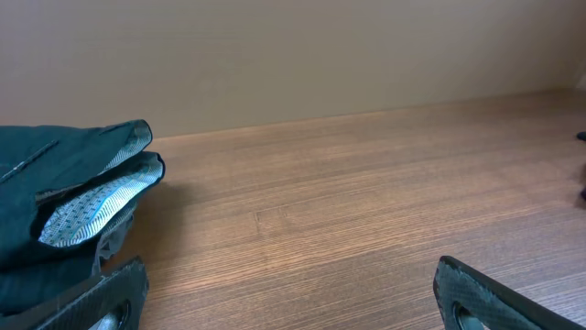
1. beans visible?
no
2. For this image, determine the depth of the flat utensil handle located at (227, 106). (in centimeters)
I can't spot any flat utensil handle.
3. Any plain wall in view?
yes
